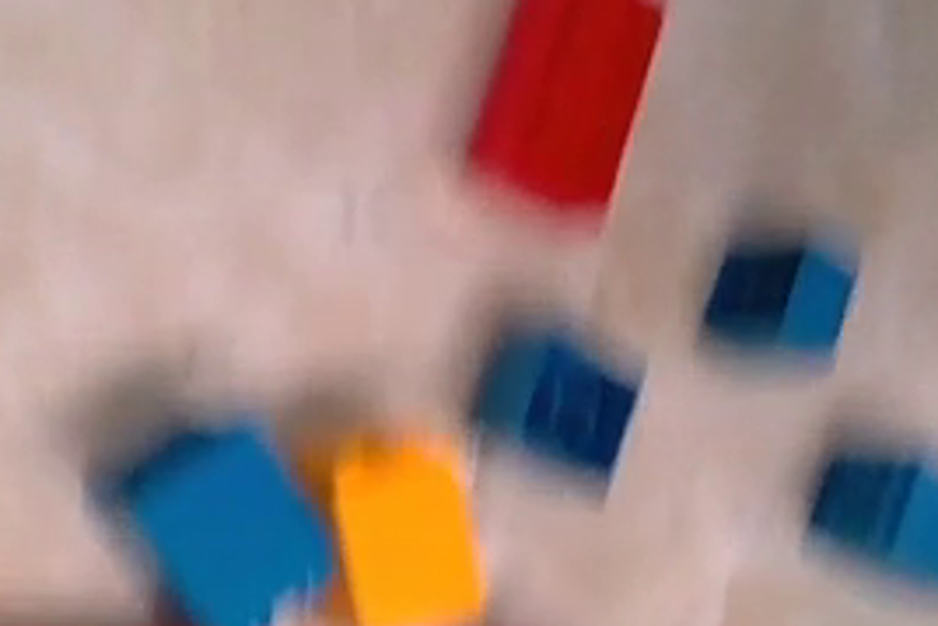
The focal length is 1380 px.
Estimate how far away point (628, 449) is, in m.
0.367
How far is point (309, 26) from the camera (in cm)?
32.9
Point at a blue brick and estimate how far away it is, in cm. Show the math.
Position in the image: (239, 547)
Endpoints: (167, 578), (296, 488)
Span in the image = √((296 − 167)² + (578 − 488)²) = 157 px
Real span ≈ 3.2 cm
Distance from the camera = focal length × real span ÷ span in the image = 1380 × 3.2 ÷ 157 = 28.1 cm
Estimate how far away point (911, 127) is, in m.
0.424
